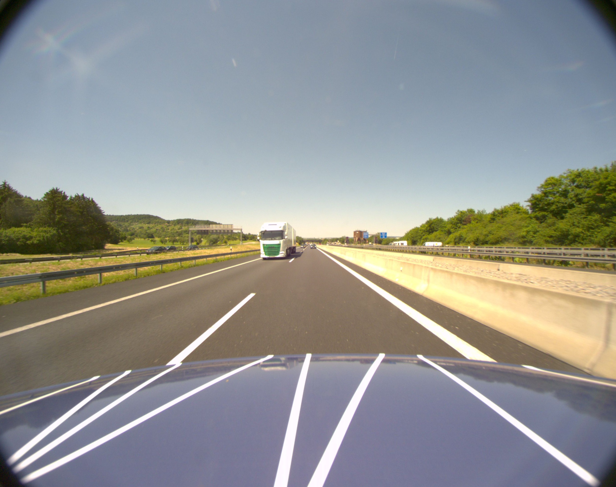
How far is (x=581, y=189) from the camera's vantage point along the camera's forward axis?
117ft

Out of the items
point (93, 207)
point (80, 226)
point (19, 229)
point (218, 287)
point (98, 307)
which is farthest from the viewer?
point (93, 207)

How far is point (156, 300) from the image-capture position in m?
6.85

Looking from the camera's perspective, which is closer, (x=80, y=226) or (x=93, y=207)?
(x=80, y=226)

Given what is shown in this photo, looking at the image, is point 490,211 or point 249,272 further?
point 490,211

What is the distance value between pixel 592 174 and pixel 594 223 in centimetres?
921

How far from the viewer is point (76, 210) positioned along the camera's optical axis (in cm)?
5842

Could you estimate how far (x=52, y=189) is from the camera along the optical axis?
5749cm

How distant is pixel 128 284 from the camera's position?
1022cm

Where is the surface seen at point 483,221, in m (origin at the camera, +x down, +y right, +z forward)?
(-6.77, 49.15, 60.98)

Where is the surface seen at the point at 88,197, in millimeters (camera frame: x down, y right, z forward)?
(-17631, -80257, 78588)

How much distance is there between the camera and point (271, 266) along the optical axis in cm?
1616

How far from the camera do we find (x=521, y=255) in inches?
748

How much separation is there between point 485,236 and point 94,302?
2610 inches

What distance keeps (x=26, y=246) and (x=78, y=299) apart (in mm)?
70083

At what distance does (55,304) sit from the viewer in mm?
6849

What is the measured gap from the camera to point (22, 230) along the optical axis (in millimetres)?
49281

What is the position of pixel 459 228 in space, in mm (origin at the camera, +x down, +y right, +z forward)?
(-5363, 47054, 67917)

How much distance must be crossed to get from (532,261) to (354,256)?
17.8 m

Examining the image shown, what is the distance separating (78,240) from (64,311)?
3286 inches

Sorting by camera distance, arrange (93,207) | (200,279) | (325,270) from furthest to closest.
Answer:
(93,207) → (325,270) → (200,279)

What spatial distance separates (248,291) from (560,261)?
83.0ft

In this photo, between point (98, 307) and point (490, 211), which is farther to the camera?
point (490, 211)
